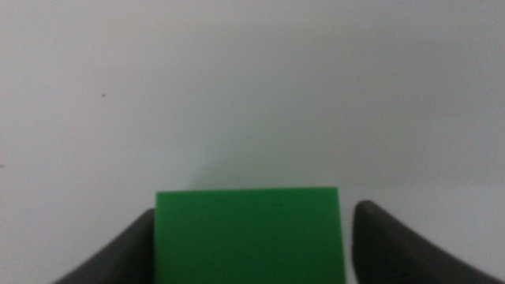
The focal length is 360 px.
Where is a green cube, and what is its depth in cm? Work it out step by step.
Location: (245, 236)
Opposite edges: (155, 235), (341, 235)
Size in pixels = 341 − 155 = 186 px
Actual size ≈ 5.5 cm
Distance from the camera = focal length × actual size ÷ size in pixels = 360 × 5.5 ÷ 186 = 10.6 cm
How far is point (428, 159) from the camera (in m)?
0.17
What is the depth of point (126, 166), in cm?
15.8
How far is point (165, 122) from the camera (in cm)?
16.4
